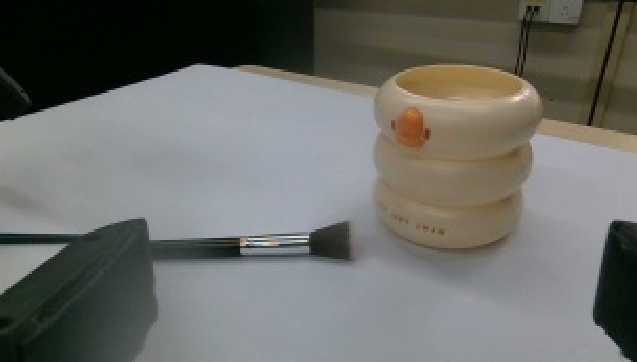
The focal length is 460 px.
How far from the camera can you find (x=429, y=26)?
1592 millimetres

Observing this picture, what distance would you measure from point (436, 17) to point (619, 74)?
0.592 metres

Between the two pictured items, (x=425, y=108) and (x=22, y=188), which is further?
(x=22, y=188)

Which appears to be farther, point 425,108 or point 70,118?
point 70,118

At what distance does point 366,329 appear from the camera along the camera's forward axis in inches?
9.35

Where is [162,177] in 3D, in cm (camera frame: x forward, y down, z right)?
(40.7, -0.2, -13.7)

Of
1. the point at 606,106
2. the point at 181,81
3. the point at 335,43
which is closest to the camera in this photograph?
the point at 181,81

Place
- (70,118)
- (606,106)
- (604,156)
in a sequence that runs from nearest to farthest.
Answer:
(604,156) → (70,118) → (606,106)

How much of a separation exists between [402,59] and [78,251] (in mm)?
1736

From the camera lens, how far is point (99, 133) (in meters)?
0.511

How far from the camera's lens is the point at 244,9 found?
1230mm

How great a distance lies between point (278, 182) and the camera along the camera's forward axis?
38.9cm

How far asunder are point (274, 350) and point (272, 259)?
2.93 inches

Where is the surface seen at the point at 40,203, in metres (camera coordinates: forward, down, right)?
(0.378, 0.018, -0.227)

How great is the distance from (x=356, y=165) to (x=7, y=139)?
388 mm

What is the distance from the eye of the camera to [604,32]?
1302 mm

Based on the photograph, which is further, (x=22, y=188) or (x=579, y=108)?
(x=579, y=108)

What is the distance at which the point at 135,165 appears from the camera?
0.434 m

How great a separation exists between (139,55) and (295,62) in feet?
1.892

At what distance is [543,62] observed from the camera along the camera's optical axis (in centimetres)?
141.9

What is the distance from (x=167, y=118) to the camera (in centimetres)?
54.1

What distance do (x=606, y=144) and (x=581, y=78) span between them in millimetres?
1076

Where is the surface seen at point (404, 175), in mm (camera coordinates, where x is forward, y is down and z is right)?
(279, -3, 53)
